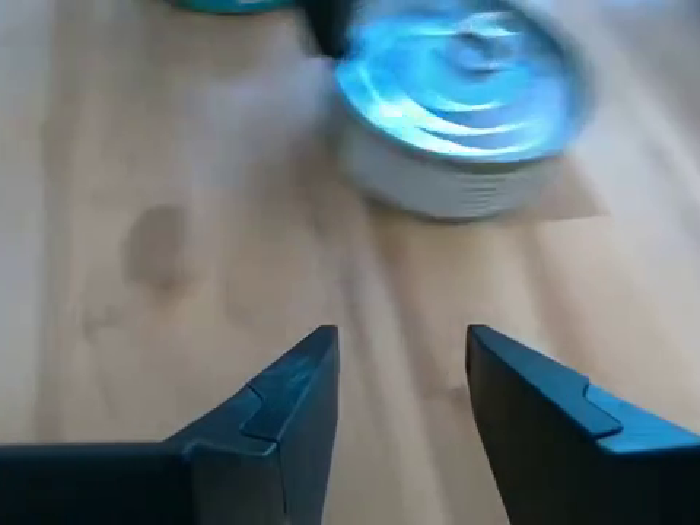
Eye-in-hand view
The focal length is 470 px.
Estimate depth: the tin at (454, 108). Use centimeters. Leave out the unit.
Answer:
13.7
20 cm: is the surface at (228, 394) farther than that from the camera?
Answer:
No
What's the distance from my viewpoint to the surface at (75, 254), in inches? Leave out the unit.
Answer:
5.5
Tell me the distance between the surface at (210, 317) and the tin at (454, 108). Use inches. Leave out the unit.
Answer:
3.6
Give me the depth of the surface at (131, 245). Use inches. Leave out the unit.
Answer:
5.6
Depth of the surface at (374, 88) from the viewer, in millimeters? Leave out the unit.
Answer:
140
